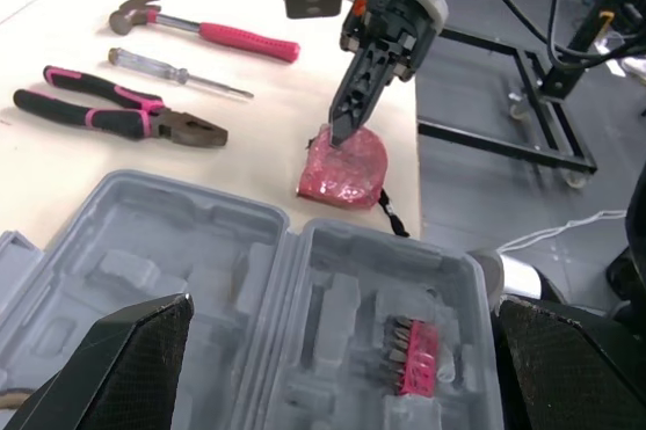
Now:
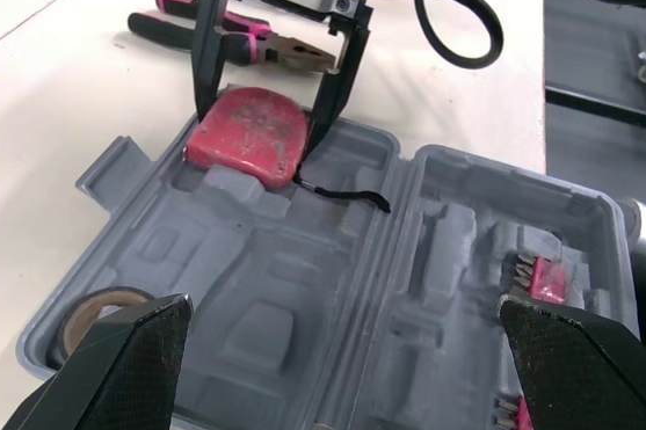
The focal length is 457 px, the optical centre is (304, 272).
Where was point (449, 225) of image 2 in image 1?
[335, 295]
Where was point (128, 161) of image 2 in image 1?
[16, 256]
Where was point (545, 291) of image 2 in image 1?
[420, 351]
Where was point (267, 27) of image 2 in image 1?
[159, 102]
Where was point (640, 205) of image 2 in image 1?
[503, 258]
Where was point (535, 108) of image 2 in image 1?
[410, 172]
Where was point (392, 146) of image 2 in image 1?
[282, 221]
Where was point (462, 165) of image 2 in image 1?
[345, 235]
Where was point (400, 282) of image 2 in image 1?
[293, 355]
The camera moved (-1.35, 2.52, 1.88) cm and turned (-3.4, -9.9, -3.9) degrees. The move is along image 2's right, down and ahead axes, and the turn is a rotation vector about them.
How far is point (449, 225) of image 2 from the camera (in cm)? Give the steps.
In image 1: (335, 295)
Lens distortion: small
With the camera's turn undone = (335, 295) rotated by (3.4, 9.9, 3.9) degrees = (415, 273)
Shift in y = 273 - 225 = 48 px
Pixels from centre = 273 - 272 = 1 px
Depth = (focal length · move down - pixels from centre · move ahead) / shift = (457 · 2.52 - 1 · 1.88) / 48 = (1151.64 - 1.88) / 48 = 1149.76 / 48 = 24.0 cm
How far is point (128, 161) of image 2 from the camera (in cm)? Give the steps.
In image 1: (16, 256)
Lens distortion: small
With the camera's turn undone = (16, 256) rotated by (3.4, 9.9, 3.9) degrees = (118, 216)
Shift in y = 216 - 161 = 55 px
Pixels from centre = 216 - 272 = -56 px
Depth = (focal length · move down - pixels from centre · move ahead) / shift = (457 · 2.52 - (-56) · 1.88) / 55 = (1151.64 - (-105.28)) / 55 = 1256.92 / 55 = 22.9 cm
